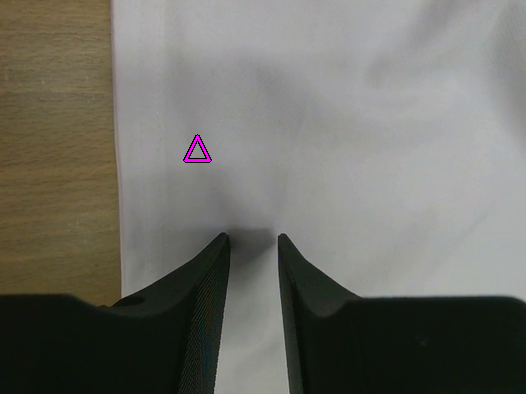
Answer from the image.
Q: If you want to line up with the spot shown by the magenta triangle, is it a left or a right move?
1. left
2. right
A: 1.
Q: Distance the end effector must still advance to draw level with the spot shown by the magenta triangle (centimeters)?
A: 2.5 cm
